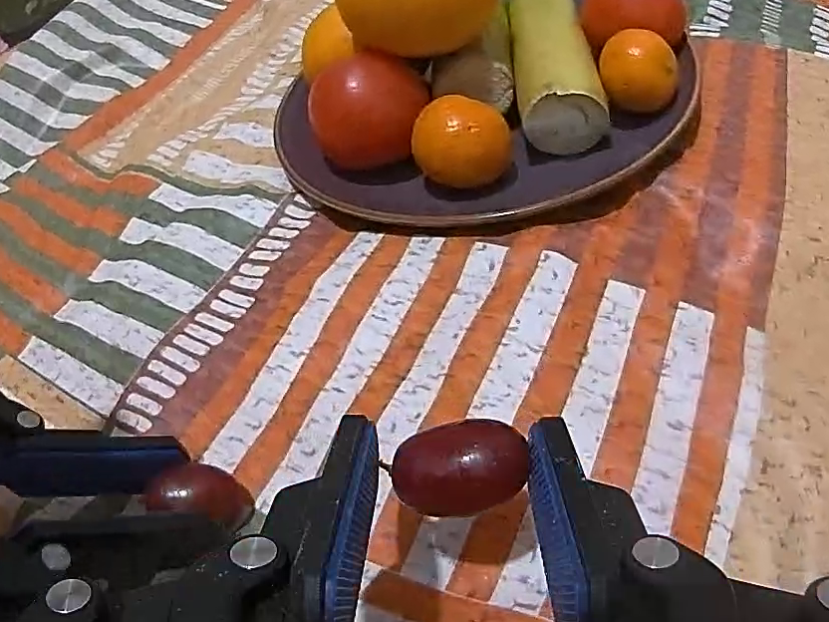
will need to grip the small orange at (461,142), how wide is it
~38 mm

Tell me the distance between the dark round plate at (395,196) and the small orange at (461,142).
~38 mm

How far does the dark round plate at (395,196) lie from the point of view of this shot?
~237 mm

